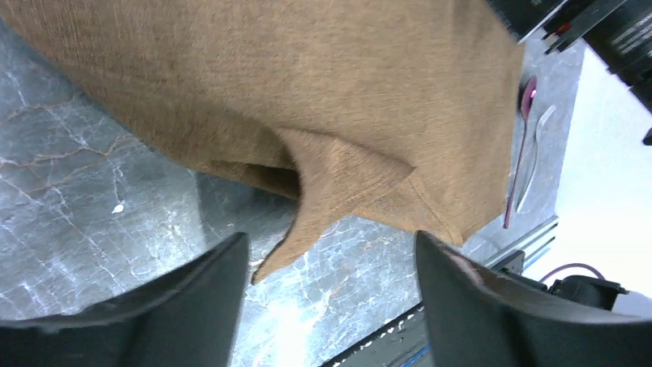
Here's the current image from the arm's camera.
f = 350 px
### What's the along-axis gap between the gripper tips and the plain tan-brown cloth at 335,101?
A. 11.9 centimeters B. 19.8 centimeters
A

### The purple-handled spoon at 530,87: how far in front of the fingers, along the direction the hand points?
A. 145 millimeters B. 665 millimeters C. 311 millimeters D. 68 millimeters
C

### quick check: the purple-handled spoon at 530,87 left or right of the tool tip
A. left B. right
B

